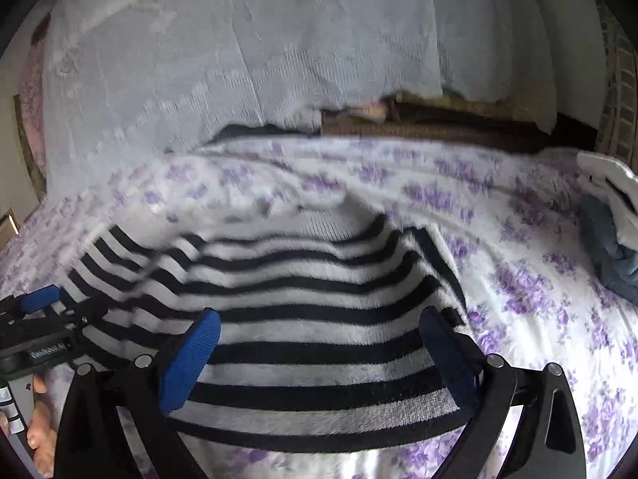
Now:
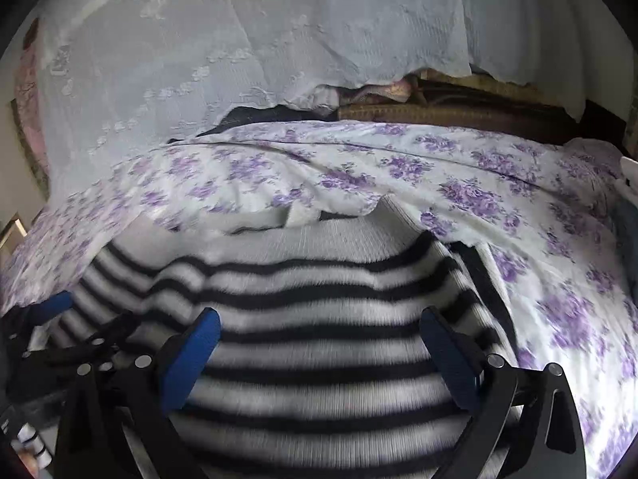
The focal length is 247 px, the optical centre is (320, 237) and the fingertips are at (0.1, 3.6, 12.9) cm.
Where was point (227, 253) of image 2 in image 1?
[219, 233]
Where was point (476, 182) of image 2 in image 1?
[436, 184]
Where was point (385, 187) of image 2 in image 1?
[354, 189]
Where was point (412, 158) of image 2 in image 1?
[380, 167]
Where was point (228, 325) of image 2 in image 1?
[218, 282]
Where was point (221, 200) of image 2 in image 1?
[213, 200]
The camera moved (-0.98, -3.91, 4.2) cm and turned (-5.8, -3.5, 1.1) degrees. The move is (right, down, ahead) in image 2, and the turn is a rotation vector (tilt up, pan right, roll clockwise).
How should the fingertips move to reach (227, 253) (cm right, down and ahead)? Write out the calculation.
Same point in image 1: (219, 233)
Lens distortion: small
Corrected for the turn = (219, 233) rotated by (5.8, 3.5, -1.1) degrees = (235, 210)
Parallax in y = 210 - 253 = -43 px
Pixels from centre = 210 - 237 = -27 px
Depth = (focal length * move down - pixels from centre * move ahead) / parallax = (247 * (-3.91) - (-27) * 4.2) / (-43) = (-965.77 - (-113.4)) / (-43) = -852.37 / (-43) = 19.8 cm
Right of the camera ~ -7.9 cm
Down from the camera ~ 1.3 cm
Offset = (right, down, depth) - fingertips = (-7.9, 1.3, 19.8) - (0.1, 3.6, 12.9) = (-8.0, -2.3, 6.9) cm
Between the fingers? no
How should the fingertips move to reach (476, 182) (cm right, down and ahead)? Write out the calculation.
Same point in image 1: (436, 184)
Lens distortion: too large to triangulate
Depth by eye ~ 24.5 cm
Right of the camera ~ 18.4 cm
Down from the camera ~ -6.6 cm
Offset = (right, down, depth) - fingertips = (18.4, -6.6, 24.5) - (0.1, 3.6, 12.9) = (18.3, -10.2, 11.6) cm
Between the fingers? no
